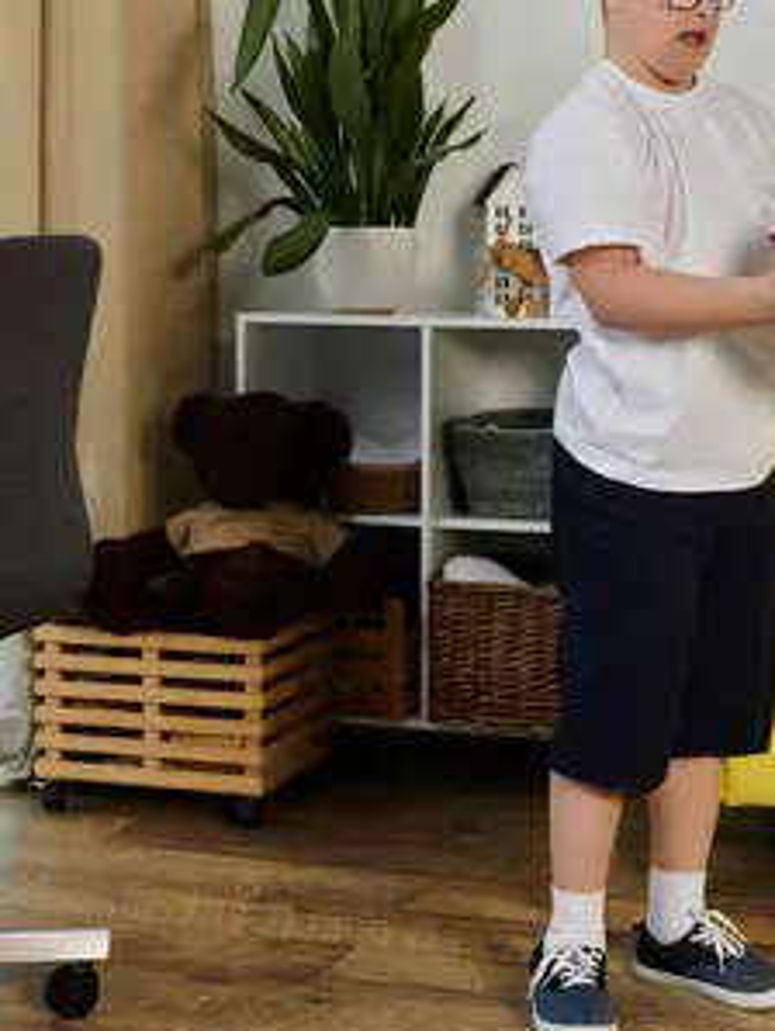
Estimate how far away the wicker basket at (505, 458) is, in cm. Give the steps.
Opposite edges: (498, 410), (498, 520)
Actual size ≈ 18.6 cm
Size in the image = 520 − 410 = 110 px
Focal length ≈ 2200 px
Depth = focal length × actual size ÷ size in the image = 2200 × 18.6 ÷ 110 = 372.0 cm
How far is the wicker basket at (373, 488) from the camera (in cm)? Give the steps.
Opposite edges: (338, 488), (420, 488)
Actual size ≈ 14.2 cm
Size in the image = 420 − 338 = 82 px
Depth = focal length × actual size ÷ size in the image = 2200 × 14.2 ÷ 82 = 381.0 cm
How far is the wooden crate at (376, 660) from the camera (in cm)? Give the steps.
Opposite edges: (389, 597), (389, 724)
Actual size ≈ 21.6 cm
Size in the image = 724 − 597 = 127 px
Depth = focal length × actual size ÷ size in the image = 2200 × 21.6 ÷ 127 = 374.2 cm
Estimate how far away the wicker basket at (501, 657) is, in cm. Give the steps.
Opposite edges: (491, 582), (491, 732)
Actual size ≈ 24.8 cm
Size in the image = 732 − 582 = 150 px
Depth = focal length × actual size ÷ size in the image = 2200 × 24.8 ÷ 150 = 363.7 cm
